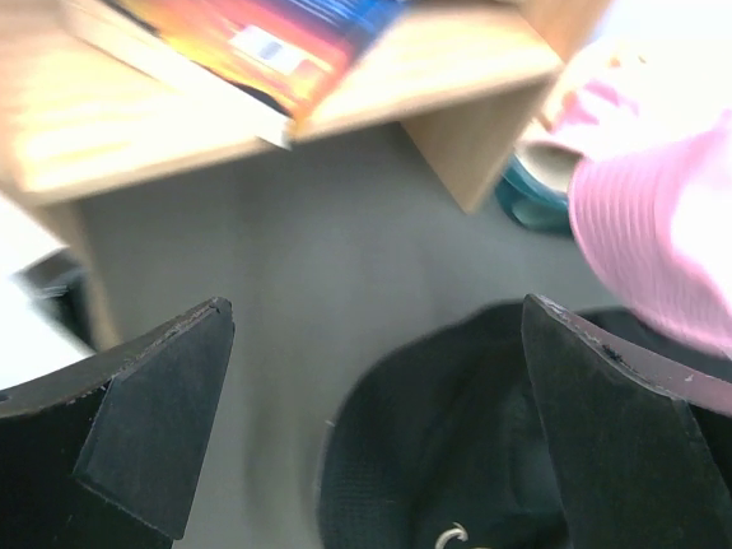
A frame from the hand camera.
Operator: How far are the pincers' tips from the black hat near [437, 460]?
Robot: 6.1 in
